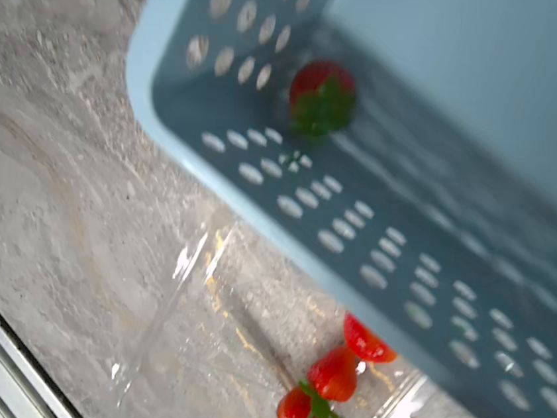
From the camera's viewpoint, is the spot at pixel (556, 405) closer in than the spot at pixel (437, 259)? Yes or no? Yes
Tell me the depth offset from the spot at pixel (464, 203) to the spot at pixel (133, 191). (Unit: centimetres) 5
Depth reading at the spot at pixel (293, 86) in centimetres? 18
Check which of the spot at pixel (98, 91) and the spot at pixel (445, 245) is farther from the camera. spot at pixel (98, 91)
Please estimate how far the spot at pixel (293, 86) lies from the spot at pixel (556, 405). (Unit: centimetres) 13
What's the straight distance from the spot at pixel (464, 203) over to the spot at pixel (445, 245) in centimetres? 2
Estimate the distance that separates the spot at pixel (437, 259) and the spot at pixel (133, 191). (Unit: centimetres) 15
